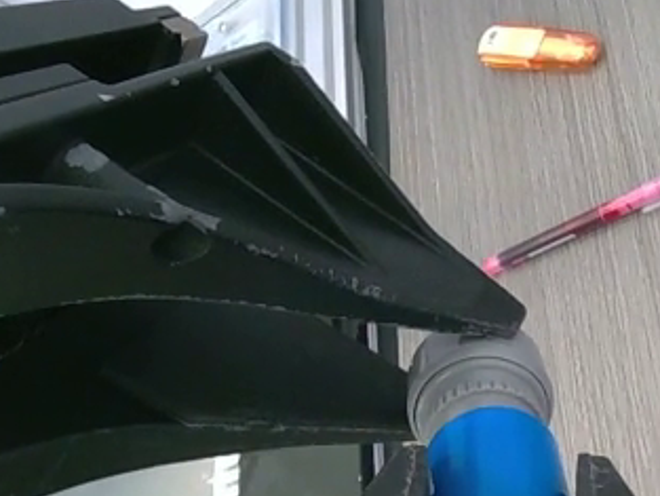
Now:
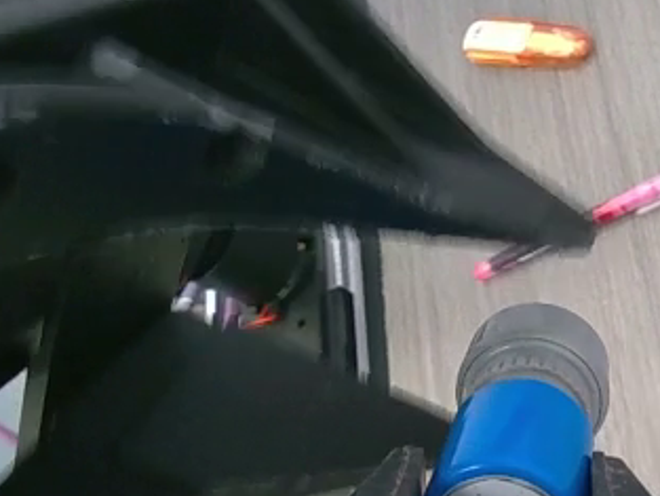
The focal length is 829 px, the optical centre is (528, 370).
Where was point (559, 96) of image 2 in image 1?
[569, 98]
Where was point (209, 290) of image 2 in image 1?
hidden
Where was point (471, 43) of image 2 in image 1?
[485, 48]
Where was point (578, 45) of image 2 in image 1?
[589, 50]
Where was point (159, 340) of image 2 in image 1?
moved
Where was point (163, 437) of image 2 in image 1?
moved
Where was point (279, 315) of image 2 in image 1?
hidden
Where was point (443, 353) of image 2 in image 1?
hidden
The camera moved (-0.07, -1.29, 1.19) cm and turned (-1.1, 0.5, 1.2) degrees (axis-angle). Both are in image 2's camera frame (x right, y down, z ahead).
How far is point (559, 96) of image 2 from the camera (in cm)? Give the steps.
Match in image 1: (569, 98)
Lens distortion: small
With the camera's turn undone = (569, 98) rotated by (1.1, -0.5, -1.2) degrees = (556, 80)
Parallax in y = 80 − 96 = -16 px
Pixels from centre = 80 − 370 = -290 px
Depth = (focal length × move down − pixels from centre × move ahead) / parallax = (829 × (-1.29) − (-290) × 1.19) / (-16) = (-1069.41 − (-345.1)) / (-16) = -724.31 / (-16) = 45.3 cm
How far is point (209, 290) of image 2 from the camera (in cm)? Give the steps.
Match in image 1: hidden, so can't triangulate
Depth by eye ≈ 50.1 cm
